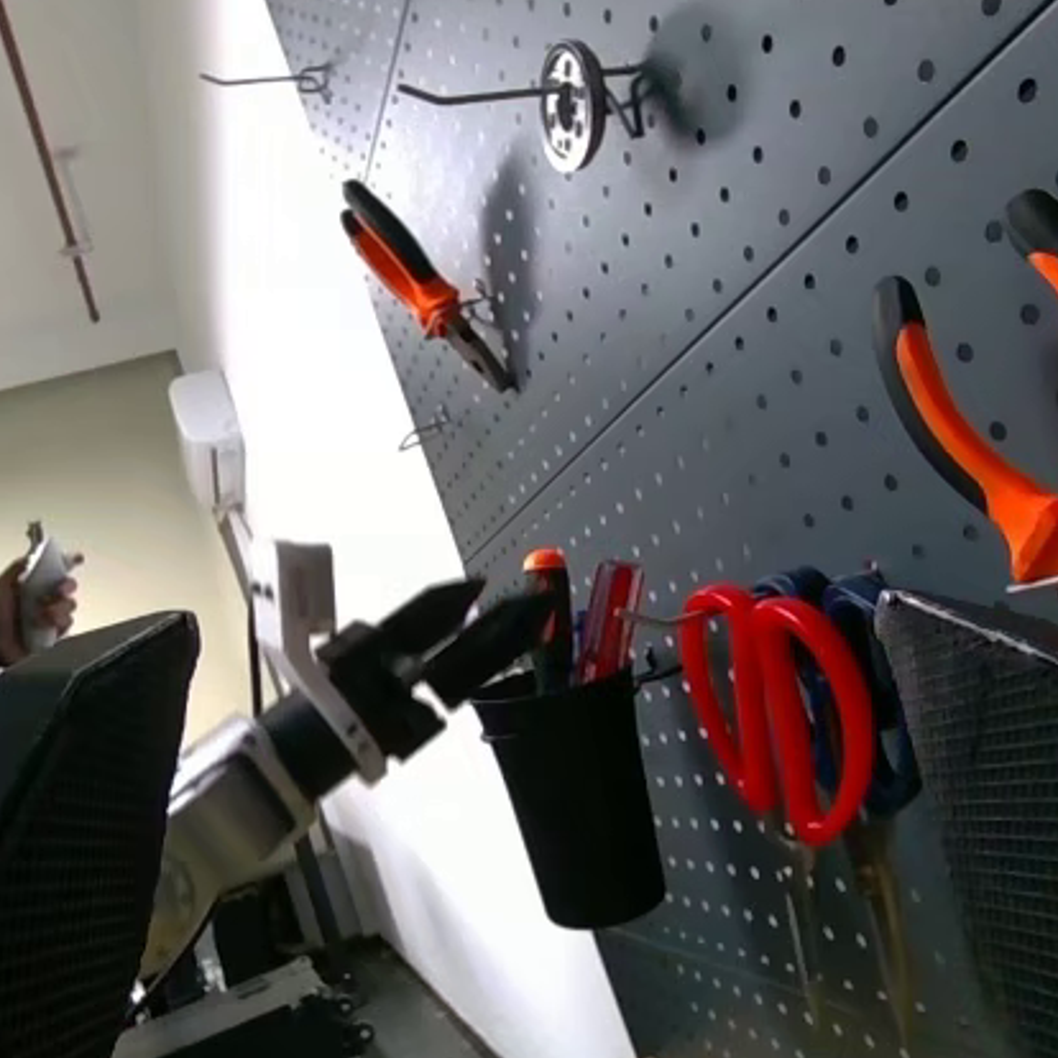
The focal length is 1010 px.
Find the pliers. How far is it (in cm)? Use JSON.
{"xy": [379, 236], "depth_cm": 60.1}
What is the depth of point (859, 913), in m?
0.397
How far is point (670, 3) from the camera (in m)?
0.345
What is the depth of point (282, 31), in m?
0.808
